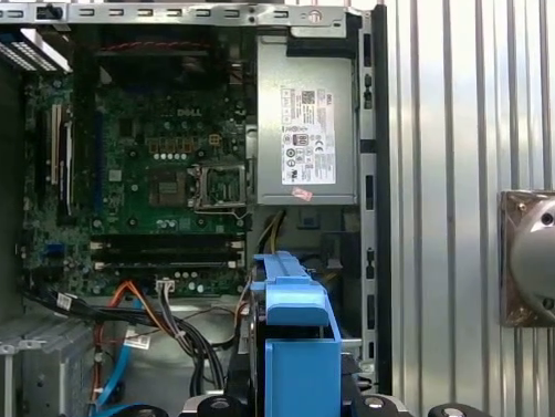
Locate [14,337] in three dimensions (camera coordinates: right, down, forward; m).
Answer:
(-0.217, 0.107, 0.352)

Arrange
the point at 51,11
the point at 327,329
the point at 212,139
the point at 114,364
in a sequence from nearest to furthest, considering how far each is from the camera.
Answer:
1. the point at 327,329
2. the point at 51,11
3. the point at 114,364
4. the point at 212,139

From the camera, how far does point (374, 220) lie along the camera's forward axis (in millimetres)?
342

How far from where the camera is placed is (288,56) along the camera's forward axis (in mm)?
350

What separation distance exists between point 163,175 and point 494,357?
0.438m

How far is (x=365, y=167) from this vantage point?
342mm

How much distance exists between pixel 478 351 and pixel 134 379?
39.6 centimetres

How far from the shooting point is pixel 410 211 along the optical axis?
51.9cm

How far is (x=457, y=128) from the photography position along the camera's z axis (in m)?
0.527

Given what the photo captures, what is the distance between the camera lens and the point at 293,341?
11.9 cm

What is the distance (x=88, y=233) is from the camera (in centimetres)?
46.9

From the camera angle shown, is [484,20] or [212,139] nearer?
[212,139]

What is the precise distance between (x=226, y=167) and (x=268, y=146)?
0.136 metres

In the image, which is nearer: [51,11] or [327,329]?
[327,329]

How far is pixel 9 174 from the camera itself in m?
0.434

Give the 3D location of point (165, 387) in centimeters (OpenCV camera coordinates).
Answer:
(-12.4, 19.8, 47.9)

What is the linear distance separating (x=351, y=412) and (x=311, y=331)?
0.91 inches

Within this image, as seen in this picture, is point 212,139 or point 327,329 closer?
point 327,329

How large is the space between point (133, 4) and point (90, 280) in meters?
0.287

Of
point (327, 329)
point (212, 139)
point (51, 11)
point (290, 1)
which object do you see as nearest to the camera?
point (327, 329)

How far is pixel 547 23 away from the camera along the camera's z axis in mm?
539

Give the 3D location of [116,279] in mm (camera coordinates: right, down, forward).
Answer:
(-173, 76, 465)

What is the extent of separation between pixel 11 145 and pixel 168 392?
0.311 metres
